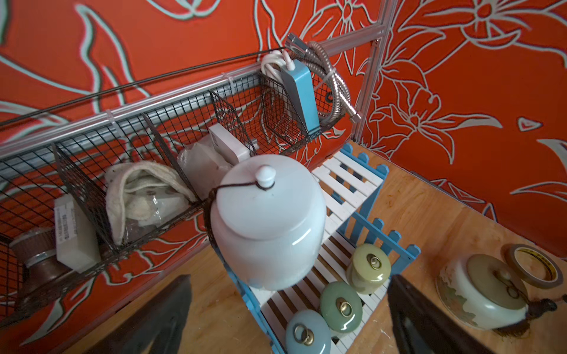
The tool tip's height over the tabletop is 436 millimetres.
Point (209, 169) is 312 millimetres above the tabletop.
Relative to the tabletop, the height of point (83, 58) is 457 millimetres.
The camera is 539 millimetres above the tabletop.
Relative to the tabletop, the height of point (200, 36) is 454 millimetres.
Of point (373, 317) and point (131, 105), point (131, 105) is higher.
